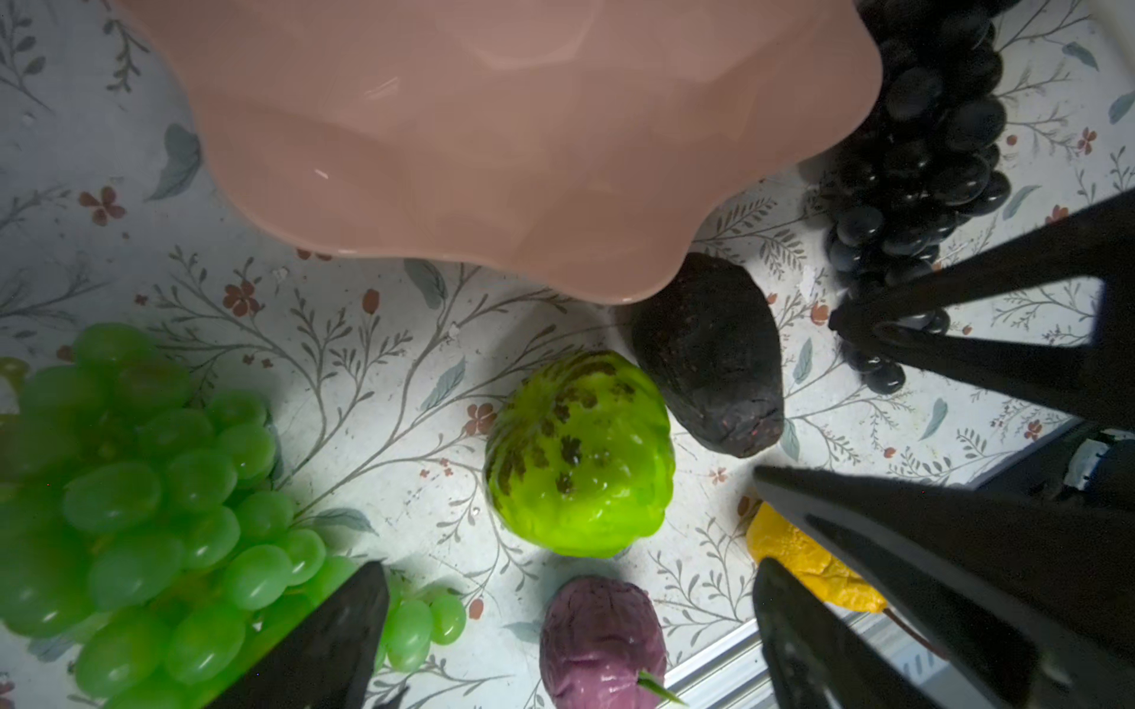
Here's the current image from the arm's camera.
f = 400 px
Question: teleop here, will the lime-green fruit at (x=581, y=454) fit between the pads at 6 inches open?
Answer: yes

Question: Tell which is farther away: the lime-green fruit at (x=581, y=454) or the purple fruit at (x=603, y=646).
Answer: the purple fruit

